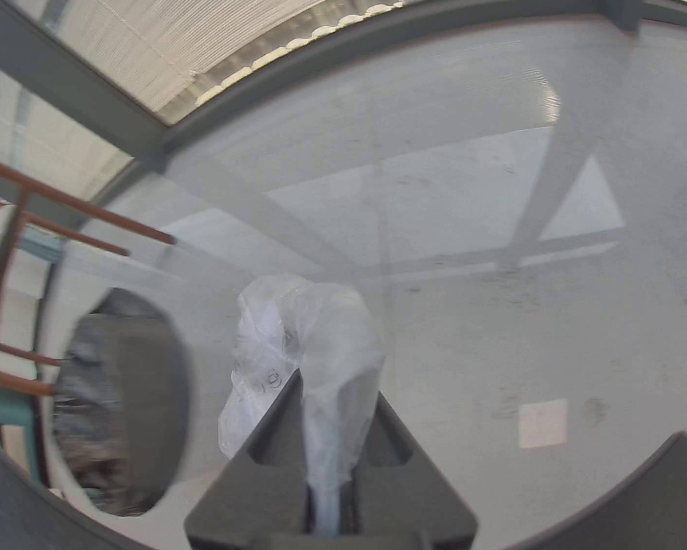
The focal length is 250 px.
Is the point at (264, 18) nearer the camera than the point at (450, 105), or is it the reverse? Format: JSON
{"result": "point at (450, 105)"}

What's the range from the camera to the point at (202, 290) in millimetres? Format: JSON
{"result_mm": 491}

What is the depth value of the point at (507, 279) in millimetres? Format: JSON
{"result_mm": 271}

Need depth of the point at (476, 159) from the camera. [millimetres] Format: JSON
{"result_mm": 310}

Say the depth of the point at (301, 16). [millimetres] Format: JSON
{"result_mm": 402}

distance from camera to the point at (199, 250) in millimetres? Format: JSON
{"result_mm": 526}

